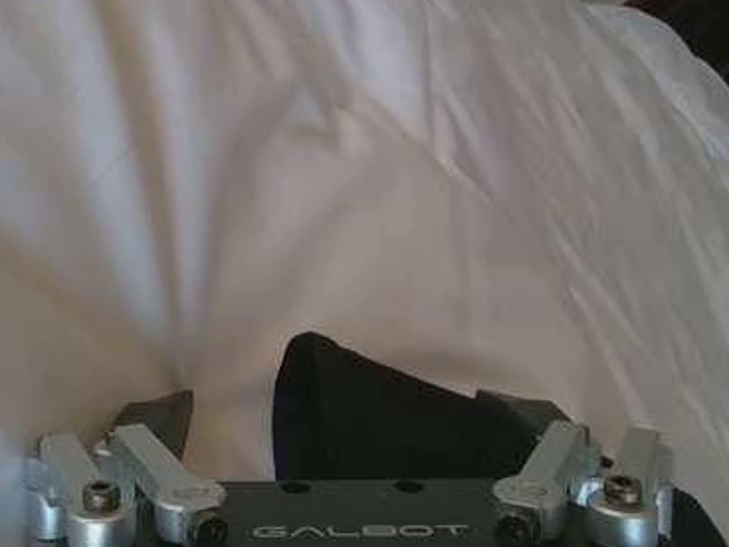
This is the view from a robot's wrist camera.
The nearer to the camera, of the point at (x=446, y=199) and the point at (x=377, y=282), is the point at (x=377, y=282).
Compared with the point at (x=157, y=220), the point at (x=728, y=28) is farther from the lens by 338 cm.
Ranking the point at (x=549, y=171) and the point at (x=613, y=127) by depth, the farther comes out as the point at (x=613, y=127).
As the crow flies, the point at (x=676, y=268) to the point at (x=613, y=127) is 20 cm.
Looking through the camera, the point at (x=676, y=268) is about 65 cm away.
